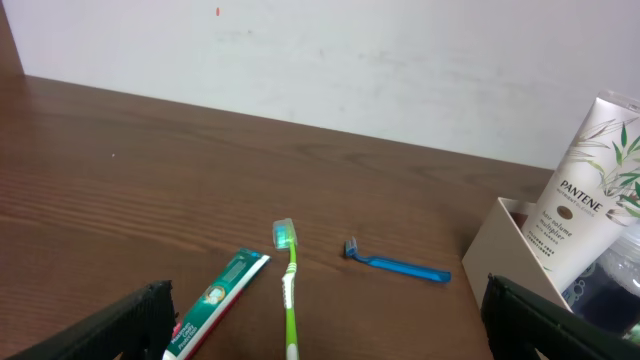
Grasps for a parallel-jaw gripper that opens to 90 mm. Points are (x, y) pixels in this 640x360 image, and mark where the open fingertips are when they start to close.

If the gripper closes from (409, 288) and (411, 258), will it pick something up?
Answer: Yes

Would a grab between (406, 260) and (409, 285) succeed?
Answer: Yes

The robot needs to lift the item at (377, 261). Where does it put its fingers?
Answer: [[404, 260], [405, 283]]

